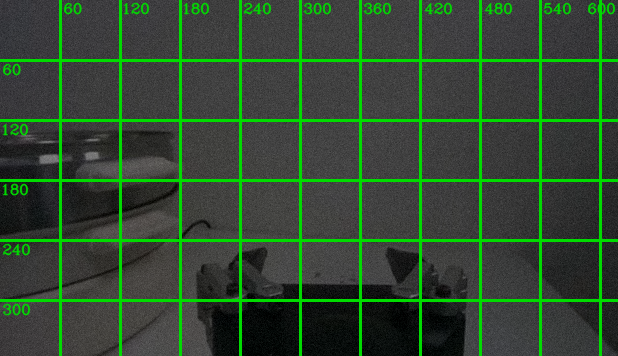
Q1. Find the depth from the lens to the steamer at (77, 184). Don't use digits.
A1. two hundred seventy-five millimetres

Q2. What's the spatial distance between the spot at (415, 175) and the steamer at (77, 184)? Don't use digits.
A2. five hundred five millimetres

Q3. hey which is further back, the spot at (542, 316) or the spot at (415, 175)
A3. the spot at (415, 175)

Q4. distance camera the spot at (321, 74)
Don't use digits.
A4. five hundred ninety-one millimetres

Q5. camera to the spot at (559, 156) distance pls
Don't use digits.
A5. five hundred twenty-six millimetres

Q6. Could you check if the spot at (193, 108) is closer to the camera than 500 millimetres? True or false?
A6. false

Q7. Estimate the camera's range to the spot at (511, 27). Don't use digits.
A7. five hundred five millimetres

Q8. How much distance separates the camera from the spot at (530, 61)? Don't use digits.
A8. five hundred eight millimetres

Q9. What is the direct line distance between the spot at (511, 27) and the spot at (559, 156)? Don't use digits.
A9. two hundred twenty-seven millimetres

